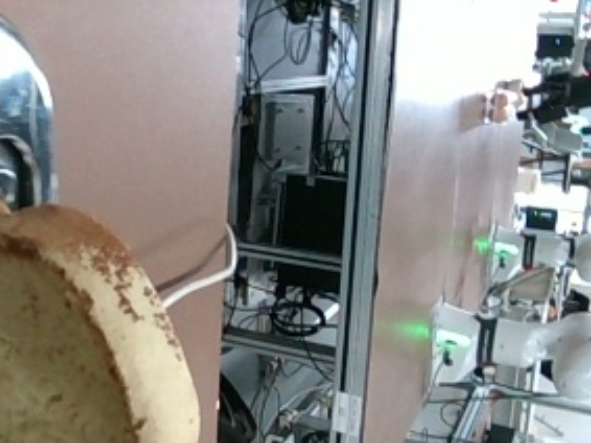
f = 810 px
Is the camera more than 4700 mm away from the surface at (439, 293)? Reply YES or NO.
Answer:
NO.
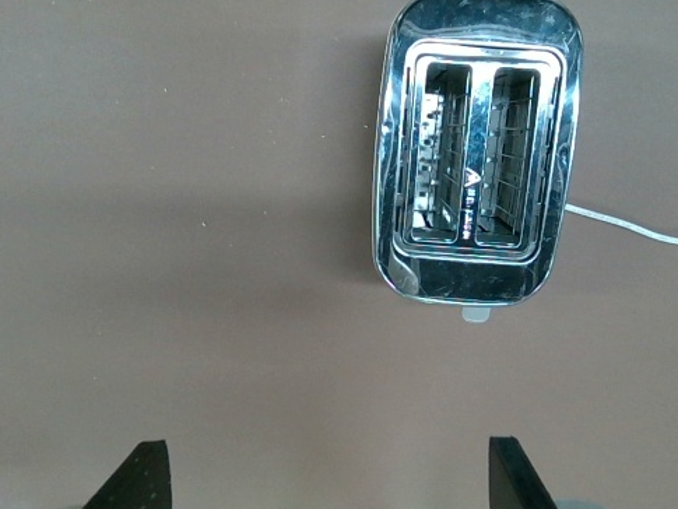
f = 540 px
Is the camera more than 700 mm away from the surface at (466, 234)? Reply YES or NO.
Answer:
NO.
